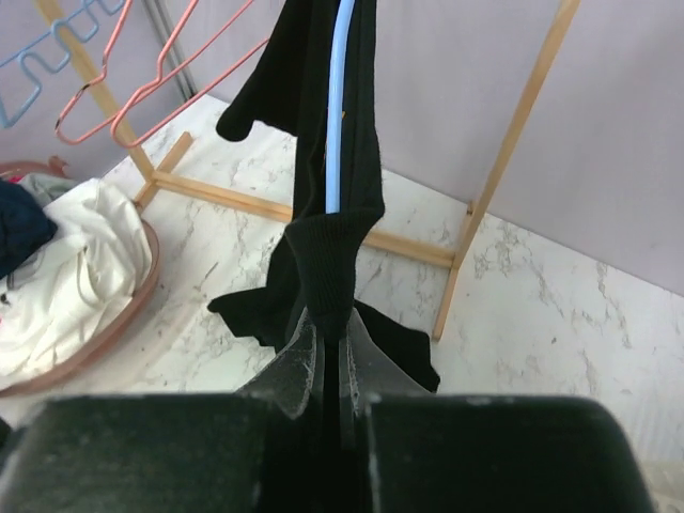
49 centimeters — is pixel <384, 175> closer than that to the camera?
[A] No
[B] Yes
[A]
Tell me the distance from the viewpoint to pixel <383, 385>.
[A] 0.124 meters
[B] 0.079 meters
[B]
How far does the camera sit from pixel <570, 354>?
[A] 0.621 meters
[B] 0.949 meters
[A]
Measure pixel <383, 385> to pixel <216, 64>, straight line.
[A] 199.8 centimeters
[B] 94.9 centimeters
[B]
